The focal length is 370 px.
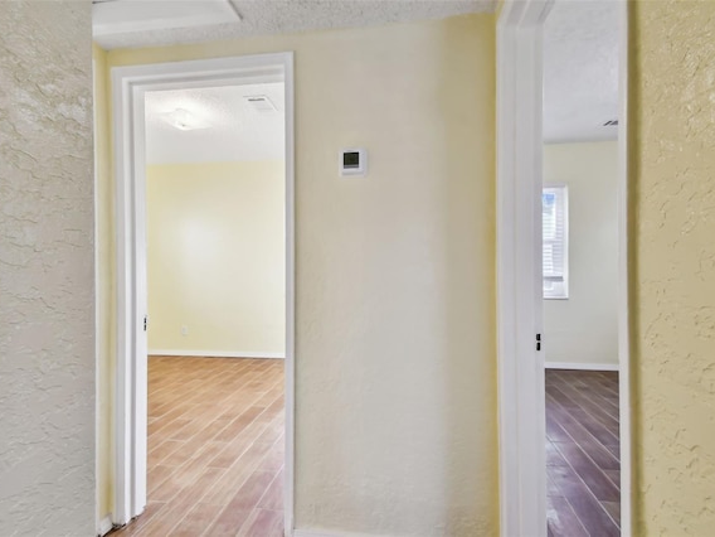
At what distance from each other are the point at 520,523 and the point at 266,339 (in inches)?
153

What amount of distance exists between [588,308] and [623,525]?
4.17 m

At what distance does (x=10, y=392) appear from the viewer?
0.47 m

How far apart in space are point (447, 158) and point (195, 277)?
433 centimetres

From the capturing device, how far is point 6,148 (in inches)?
18.7

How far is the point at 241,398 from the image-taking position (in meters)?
3.38

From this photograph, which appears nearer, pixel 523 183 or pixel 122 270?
pixel 523 183

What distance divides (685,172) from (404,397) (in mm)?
1304

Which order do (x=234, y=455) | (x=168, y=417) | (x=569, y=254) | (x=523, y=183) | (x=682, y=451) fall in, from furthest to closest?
(x=569, y=254) > (x=168, y=417) > (x=234, y=455) > (x=523, y=183) > (x=682, y=451)

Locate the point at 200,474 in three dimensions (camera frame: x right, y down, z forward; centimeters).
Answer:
(-90, 119, 214)

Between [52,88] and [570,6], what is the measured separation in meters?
2.17

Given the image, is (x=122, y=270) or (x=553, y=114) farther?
(x=553, y=114)

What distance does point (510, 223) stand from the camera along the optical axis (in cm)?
140

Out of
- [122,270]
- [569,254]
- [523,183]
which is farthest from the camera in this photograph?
[569,254]

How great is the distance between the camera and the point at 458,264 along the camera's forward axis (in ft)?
5.01

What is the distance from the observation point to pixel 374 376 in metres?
1.58

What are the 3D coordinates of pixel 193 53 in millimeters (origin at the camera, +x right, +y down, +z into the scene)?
(-739, -966, 1670)

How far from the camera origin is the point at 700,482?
434 mm

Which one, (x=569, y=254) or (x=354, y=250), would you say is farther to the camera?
(x=569, y=254)

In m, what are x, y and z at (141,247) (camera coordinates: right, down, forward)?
(-1.05, -0.10, 1.81)

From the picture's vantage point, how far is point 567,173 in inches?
162

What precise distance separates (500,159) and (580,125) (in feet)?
9.16

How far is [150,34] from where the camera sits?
161cm
